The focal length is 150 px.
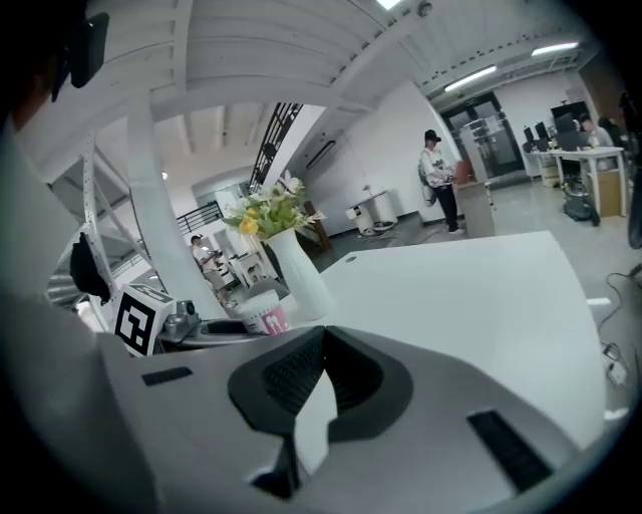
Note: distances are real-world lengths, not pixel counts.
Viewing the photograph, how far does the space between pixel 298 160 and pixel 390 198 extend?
269.9cm

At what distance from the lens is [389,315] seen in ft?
0.912

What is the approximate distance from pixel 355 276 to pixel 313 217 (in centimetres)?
25.7

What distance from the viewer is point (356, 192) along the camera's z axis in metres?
3.767

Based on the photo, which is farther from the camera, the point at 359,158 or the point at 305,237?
the point at 305,237

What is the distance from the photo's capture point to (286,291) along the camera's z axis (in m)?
1.063

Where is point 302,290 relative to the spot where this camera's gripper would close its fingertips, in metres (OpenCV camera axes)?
(-0.051, 0.036, 0.253)

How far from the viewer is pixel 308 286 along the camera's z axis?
35.9 cm

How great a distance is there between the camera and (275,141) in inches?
140.32

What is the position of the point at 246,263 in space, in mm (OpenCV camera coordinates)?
(-1595, 191, 2808)

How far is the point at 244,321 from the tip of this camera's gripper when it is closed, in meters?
0.108

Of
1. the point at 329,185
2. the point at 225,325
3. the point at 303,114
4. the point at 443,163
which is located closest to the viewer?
the point at 225,325

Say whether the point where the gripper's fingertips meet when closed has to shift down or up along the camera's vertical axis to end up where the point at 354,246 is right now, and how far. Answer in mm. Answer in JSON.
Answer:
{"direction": "up", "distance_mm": 204}

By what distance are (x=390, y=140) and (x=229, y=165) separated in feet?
19.226

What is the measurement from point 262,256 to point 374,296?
2877 millimetres

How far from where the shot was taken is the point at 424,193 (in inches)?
89.51

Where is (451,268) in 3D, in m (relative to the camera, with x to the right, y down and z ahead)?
(0.298, 0.035, 0.299)

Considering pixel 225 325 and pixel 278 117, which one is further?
pixel 278 117

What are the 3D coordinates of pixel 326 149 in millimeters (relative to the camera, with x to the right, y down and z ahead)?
(3, -2472, 3156)

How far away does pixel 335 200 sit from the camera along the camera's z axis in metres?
4.399

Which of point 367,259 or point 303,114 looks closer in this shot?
point 367,259

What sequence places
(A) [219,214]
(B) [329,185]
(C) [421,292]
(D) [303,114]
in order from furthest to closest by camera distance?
1. (A) [219,214]
2. (B) [329,185]
3. (D) [303,114]
4. (C) [421,292]

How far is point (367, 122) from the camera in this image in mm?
2623

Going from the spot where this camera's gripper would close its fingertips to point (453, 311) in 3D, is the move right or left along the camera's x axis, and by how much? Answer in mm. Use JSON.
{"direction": "right", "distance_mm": 223}

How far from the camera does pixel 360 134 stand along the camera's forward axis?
9.436 feet

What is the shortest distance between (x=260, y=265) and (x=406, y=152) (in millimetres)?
3719

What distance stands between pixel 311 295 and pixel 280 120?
4.369m
